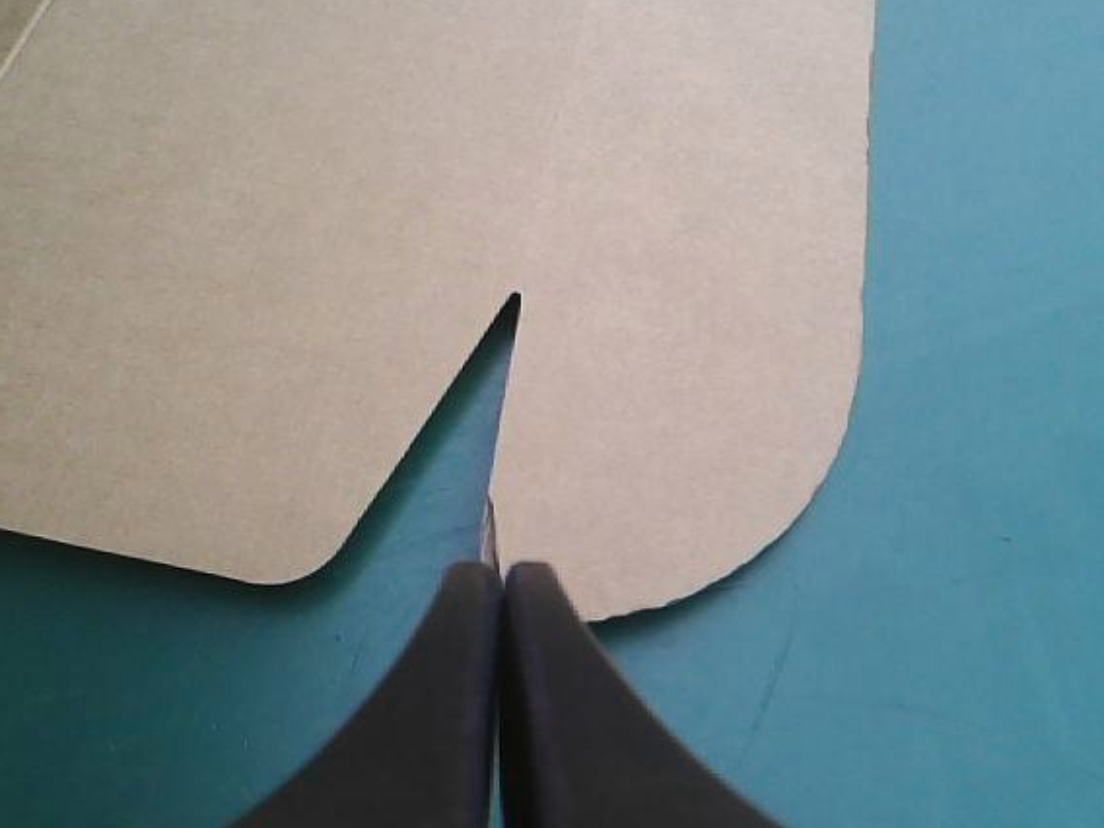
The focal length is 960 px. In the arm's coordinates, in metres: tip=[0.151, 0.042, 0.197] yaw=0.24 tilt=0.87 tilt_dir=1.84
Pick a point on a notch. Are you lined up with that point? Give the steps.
Notch: at (508, 308)
Where the gripper would land if lowered straight down: (503, 763)
Error right in the image ≈ 0.001 m
Error up in the image ≈ 0.125 m
Image right, in the arm's axes = (cos(yaw), sin(yaw)) = (cos(0.24), sin(0.24)) = (0.971, 0.238)
Image up, in the arm's axes = (-sin(yaw), cos(yaw)) = (-0.238, 0.971)
Move = error right · image right + error up · image up = 0.001 · (0.971, 0.238) + 0.125 · (-0.238, 0.971) = (-0.029, 0.122) m
New position = tip + move = (0.151, 0.042) + (-0.029, 0.122) = (0.122, 0.164) m
Distance to move = √((-0.029)² + 0.122²) = 0.125 m
Lined up (within 0.02 m)? 0.125 ≥ 0.02, so no
